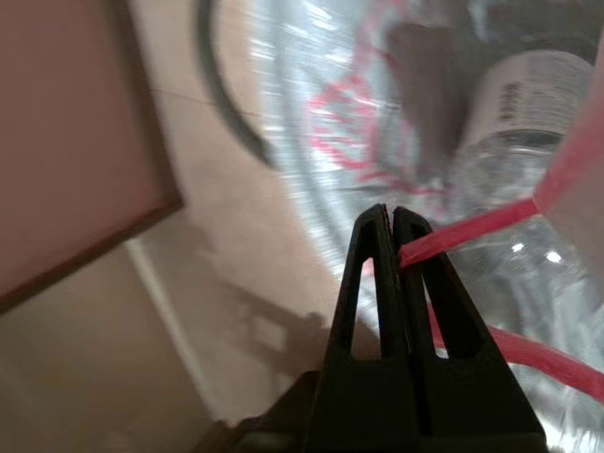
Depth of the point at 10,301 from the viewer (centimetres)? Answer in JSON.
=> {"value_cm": 58.9}
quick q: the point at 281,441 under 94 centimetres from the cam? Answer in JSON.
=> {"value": true}
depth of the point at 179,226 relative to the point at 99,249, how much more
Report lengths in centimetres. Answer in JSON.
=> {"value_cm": 13.7}
